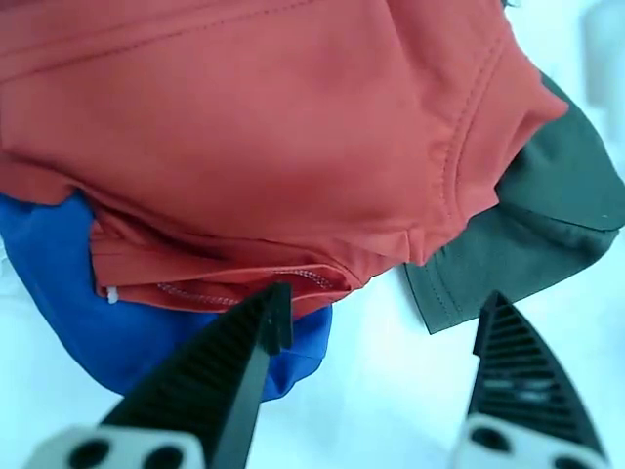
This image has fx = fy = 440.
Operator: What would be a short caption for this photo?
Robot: Gripper above a pile of colourful fabric
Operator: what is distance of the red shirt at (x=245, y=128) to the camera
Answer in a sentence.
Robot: Looking through the camera, the red shirt at (x=245, y=128) is about 13.5 centimetres away.
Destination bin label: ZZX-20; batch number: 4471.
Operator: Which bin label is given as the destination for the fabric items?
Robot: The destination bin label is ZZX-20.
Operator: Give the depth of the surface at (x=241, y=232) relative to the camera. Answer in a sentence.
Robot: The picture puts the surface at (x=241, y=232) at a depth of 15.9 centimetres.
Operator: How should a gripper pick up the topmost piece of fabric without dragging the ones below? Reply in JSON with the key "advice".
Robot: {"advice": "Pinch a single raised fold, lift slowly straight up, and check that no lower fabric is caught before moving away."}
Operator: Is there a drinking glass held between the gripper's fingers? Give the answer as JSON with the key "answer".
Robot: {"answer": "no"}
